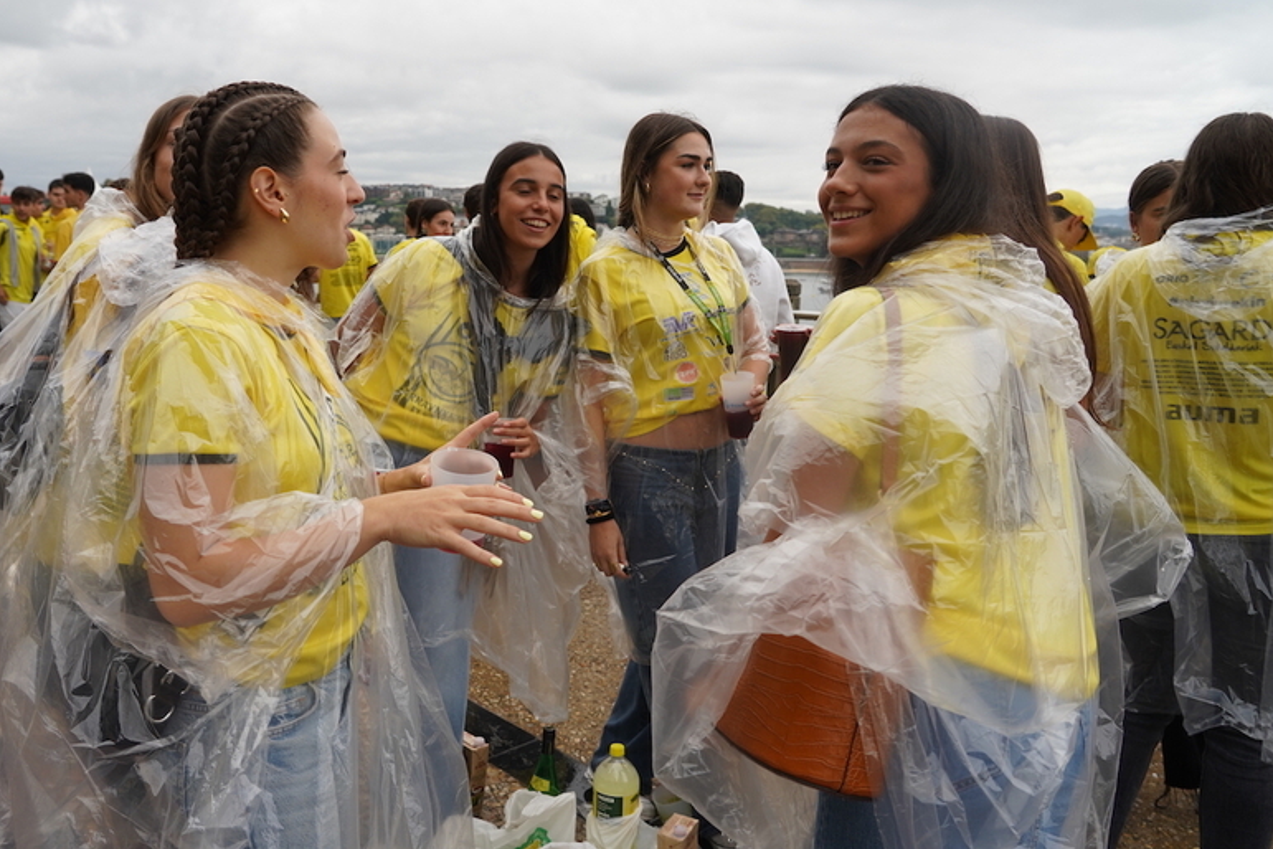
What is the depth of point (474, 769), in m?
2.64
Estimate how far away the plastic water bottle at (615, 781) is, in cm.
243.9
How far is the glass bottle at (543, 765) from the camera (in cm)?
260.4
